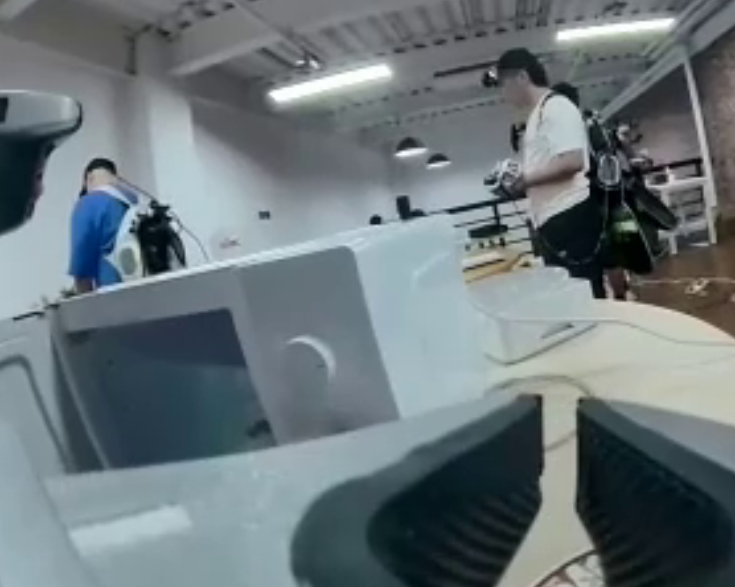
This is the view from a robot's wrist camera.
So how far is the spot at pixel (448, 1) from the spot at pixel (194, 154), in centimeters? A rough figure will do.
~262 cm

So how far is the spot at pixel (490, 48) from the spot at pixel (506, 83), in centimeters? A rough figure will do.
~308 cm

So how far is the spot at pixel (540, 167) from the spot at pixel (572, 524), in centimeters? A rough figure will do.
~139 cm

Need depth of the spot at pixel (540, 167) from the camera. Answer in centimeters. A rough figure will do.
It's roughly 138 cm from the lens.

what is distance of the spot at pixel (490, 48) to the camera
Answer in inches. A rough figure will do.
That's 151 in.

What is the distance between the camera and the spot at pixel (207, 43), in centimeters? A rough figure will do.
Its depth is about 308 cm.

